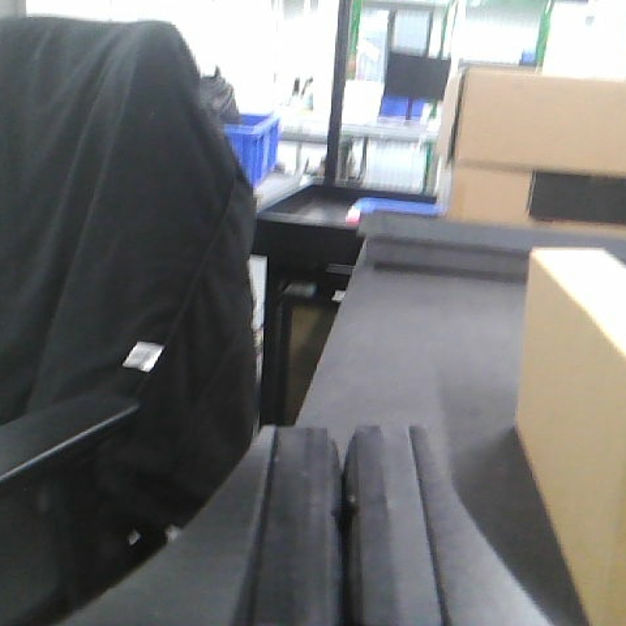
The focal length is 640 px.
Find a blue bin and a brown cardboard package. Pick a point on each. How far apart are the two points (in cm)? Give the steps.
Blue bin: pixel (254, 137), depth ≈ 164.3 cm
Brown cardboard package: pixel (521, 127), depth ≈ 92.7 cm
Gap in the image plane ≈ 49.0 cm
Depth gap = 164.3 - 92.7 = 71.6 cm
Total distance = √(gap in the image plane² + depth gap²) = √(49.0² + 71.6²) = 86.8 cm
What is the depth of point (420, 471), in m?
0.091
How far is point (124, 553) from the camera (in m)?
0.911
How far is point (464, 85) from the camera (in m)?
0.923
